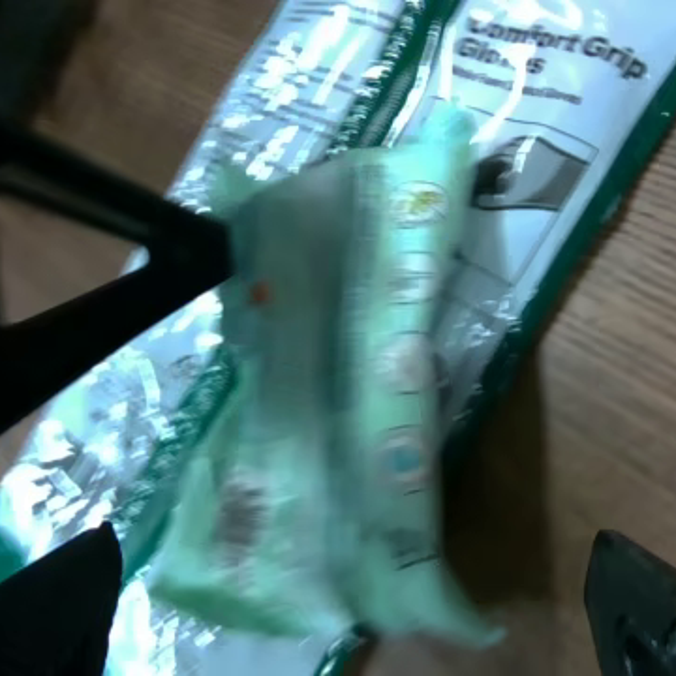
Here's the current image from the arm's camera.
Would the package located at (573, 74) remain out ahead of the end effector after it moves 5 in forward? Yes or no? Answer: no
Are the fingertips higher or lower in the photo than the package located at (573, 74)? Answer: lower
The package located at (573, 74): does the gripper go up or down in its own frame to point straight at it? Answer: up
